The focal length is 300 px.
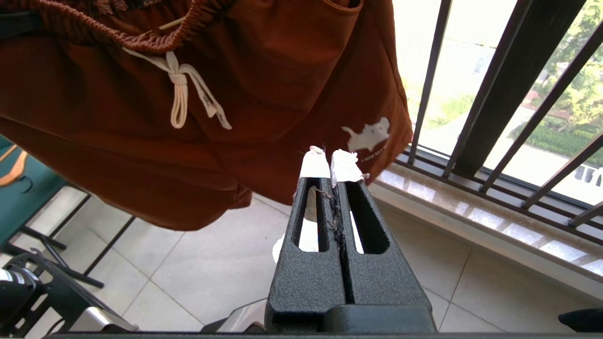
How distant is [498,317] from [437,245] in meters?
0.33

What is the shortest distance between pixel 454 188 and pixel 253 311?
85.9 cm

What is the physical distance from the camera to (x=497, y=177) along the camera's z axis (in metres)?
0.95

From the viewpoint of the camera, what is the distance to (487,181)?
1.00m

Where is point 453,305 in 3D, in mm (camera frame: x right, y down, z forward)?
(594, 542, 1201)

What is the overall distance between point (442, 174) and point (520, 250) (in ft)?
1.29

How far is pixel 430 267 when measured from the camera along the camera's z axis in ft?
4.23

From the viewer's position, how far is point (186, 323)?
1.37 metres

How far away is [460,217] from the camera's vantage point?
1.10m

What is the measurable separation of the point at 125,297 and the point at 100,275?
0.23 meters

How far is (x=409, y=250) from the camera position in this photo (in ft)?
4.39

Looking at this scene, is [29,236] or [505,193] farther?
[29,236]

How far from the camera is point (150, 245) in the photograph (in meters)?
1.61

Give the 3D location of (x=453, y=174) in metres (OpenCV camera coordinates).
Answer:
(0.537, 0.019, 1.095)

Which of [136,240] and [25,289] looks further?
[136,240]

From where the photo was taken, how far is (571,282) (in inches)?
41.25

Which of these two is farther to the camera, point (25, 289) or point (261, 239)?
point (261, 239)

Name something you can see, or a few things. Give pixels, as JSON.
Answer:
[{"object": "shorts", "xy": [188, 117]}]
